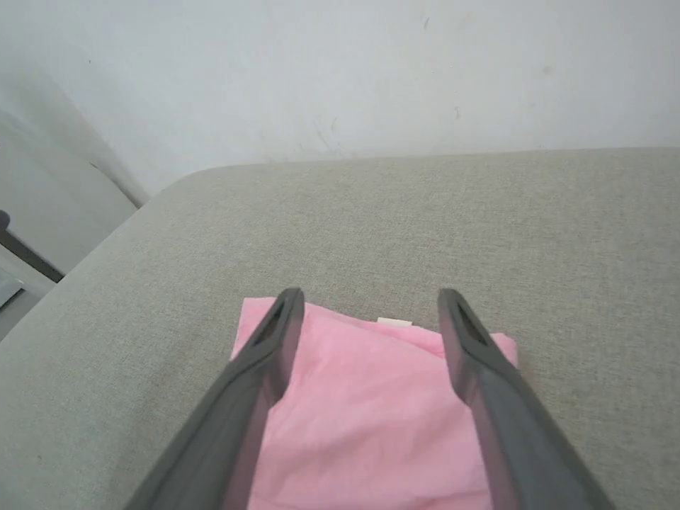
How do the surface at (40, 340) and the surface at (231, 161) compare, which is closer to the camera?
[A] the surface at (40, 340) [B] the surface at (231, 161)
A
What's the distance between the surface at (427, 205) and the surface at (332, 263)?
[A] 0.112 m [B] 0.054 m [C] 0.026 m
A
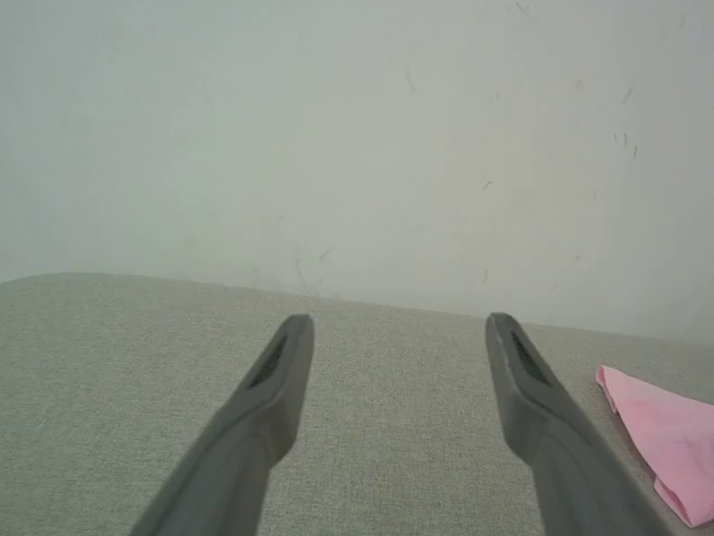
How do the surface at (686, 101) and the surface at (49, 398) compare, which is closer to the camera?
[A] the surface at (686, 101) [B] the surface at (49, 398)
B
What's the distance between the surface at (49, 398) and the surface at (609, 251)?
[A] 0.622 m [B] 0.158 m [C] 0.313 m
A
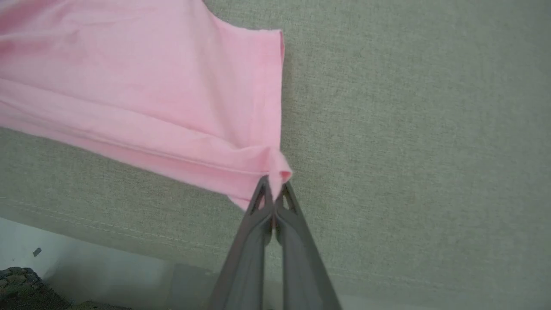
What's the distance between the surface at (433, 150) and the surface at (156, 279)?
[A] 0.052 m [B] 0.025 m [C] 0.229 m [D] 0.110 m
C
